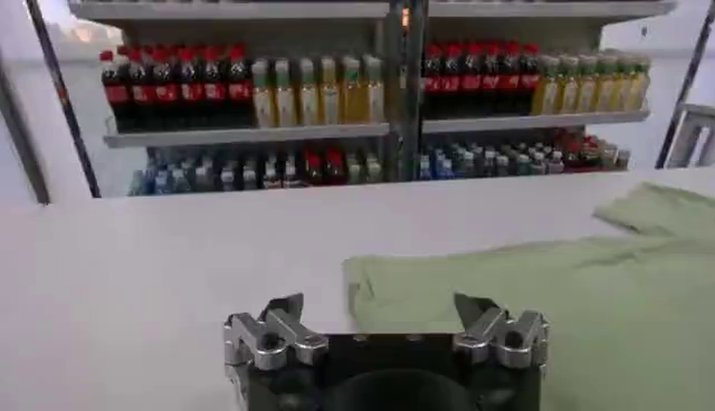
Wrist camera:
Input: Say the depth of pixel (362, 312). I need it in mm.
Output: Estimated at 302 mm.
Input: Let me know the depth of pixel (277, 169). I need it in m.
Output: Somewhere near 1.292 m.
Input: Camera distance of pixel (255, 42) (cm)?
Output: Roughly 134.8 cm from the viewpoint.
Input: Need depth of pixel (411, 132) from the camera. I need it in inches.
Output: 46.0 in.
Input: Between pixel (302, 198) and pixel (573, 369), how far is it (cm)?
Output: approx 36.9 cm
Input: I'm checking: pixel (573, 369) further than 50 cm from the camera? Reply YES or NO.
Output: NO
